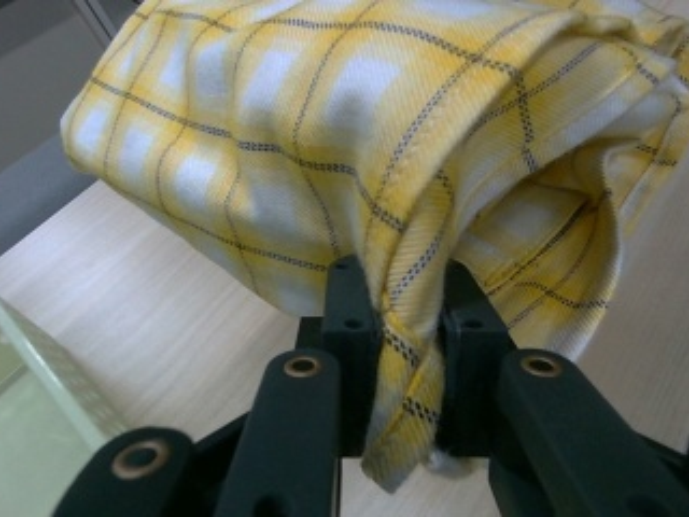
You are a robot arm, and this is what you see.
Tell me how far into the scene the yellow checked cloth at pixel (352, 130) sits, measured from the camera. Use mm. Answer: 85
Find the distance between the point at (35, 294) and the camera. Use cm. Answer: 34.3
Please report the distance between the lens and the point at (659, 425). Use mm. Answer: 177
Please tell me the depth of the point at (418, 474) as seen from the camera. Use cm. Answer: 19.1
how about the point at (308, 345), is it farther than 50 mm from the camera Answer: yes
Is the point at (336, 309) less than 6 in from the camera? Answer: yes
